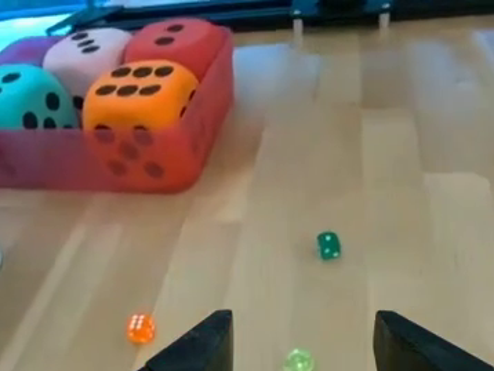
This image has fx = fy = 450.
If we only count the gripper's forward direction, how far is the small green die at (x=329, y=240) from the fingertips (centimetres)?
The approach-axis offset between the TCP and the small green die at (x=329, y=240) is 20.2 cm.
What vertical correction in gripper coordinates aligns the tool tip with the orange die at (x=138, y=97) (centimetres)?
In gripper coordinates, the vertical correction needed to align with the orange die at (x=138, y=97) is 5.1 cm up.
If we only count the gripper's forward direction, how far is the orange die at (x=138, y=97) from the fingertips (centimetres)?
The approach-axis offset between the TCP and the orange die at (x=138, y=97) is 27.0 cm.
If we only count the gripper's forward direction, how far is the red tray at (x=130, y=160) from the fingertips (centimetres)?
The approach-axis offset between the TCP and the red tray at (x=130, y=160) is 27.7 cm.
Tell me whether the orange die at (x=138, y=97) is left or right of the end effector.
To reach the orange die at (x=138, y=97), the hand has to go left.
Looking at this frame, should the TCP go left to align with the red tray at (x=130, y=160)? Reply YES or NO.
YES.
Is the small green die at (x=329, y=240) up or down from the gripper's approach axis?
For pointing at the small green die at (x=329, y=240), the required vertical shift in gripper coordinates is down.
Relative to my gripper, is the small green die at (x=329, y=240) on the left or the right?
To bring the tool in line with the small green die at (x=329, y=240), nudge it right.
